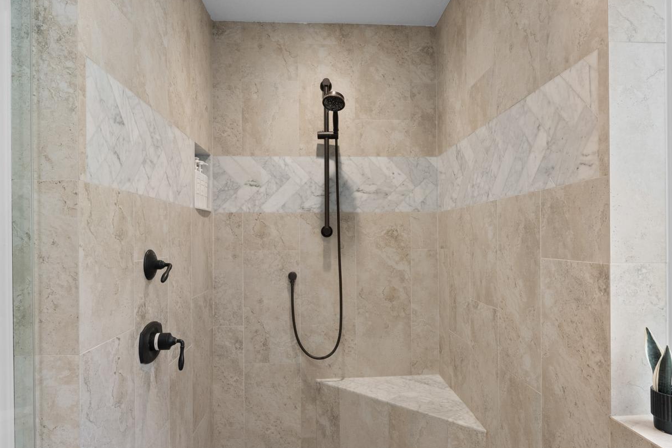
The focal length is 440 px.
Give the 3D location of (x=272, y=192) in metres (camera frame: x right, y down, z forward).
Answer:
(-0.36, -0.18, 2.57)

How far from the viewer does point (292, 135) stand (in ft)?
8.51

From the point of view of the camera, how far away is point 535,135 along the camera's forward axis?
1.48 meters

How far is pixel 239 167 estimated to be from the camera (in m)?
2.57

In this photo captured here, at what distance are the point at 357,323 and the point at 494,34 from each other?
5.34ft

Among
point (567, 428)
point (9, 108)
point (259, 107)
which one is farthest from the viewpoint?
point (259, 107)

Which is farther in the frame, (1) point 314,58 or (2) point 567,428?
(1) point 314,58

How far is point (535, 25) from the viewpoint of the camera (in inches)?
58.1

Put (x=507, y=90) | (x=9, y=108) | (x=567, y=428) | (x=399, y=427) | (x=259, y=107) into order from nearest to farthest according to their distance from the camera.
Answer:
(x=9, y=108)
(x=567, y=428)
(x=507, y=90)
(x=399, y=427)
(x=259, y=107)

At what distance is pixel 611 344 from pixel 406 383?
1531 mm

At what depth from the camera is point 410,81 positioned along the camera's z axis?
2.65 m

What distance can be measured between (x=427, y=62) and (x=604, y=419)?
2.14m

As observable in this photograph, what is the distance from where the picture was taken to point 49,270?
1.06 m

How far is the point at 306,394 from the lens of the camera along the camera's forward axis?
2523mm

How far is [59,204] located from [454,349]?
191cm

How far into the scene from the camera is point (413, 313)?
2595 mm

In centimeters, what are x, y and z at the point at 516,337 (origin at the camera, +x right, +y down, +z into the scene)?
(66, 41, 159)

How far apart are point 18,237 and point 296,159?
1.68 m

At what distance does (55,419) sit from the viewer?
1046mm

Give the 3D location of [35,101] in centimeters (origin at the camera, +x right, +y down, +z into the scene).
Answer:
(-72, -29, 107)

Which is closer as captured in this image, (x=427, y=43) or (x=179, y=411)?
(x=179, y=411)

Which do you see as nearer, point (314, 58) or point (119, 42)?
point (119, 42)

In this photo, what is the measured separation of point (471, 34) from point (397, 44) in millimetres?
660
